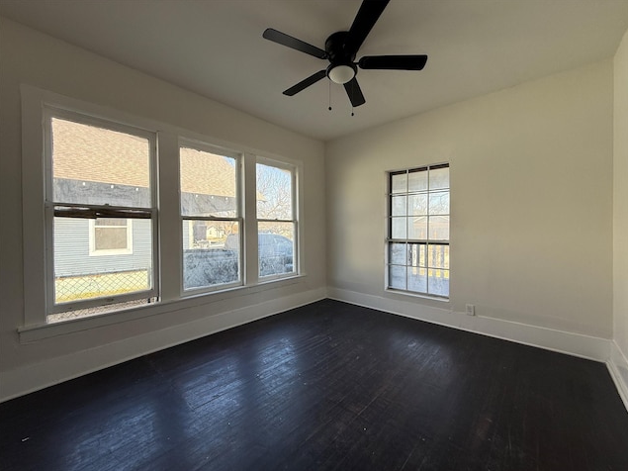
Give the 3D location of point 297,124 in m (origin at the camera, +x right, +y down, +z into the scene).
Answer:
(-0.26, -1.70, 3.95)

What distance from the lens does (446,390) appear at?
2.07 m

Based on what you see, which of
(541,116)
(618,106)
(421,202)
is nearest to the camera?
(618,106)

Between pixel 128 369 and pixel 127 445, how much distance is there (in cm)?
104

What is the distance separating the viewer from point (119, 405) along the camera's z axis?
1.91 metres

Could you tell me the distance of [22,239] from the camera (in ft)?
6.75

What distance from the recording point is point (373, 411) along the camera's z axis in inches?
72.5

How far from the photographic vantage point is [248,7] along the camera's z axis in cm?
189

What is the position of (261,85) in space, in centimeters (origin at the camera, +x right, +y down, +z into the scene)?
(-59, -168, 289)

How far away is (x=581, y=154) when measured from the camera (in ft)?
8.44

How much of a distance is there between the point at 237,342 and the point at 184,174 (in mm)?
2062

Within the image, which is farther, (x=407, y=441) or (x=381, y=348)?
(x=381, y=348)

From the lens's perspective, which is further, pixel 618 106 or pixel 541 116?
pixel 541 116

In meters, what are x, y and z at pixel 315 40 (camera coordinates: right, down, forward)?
(0.01, -1.67, 2.20)

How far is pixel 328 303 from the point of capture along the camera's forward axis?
4493mm

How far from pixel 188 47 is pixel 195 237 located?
1.94 m

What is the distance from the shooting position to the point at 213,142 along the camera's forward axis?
3235 mm

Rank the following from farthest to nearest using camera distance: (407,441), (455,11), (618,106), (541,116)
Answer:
(541,116)
(618,106)
(455,11)
(407,441)

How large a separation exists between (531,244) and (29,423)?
4.61 metres

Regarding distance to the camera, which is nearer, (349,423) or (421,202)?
(349,423)

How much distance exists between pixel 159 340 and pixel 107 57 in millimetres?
2858

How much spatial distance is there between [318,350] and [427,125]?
322cm

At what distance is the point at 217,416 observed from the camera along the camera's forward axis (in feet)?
5.88
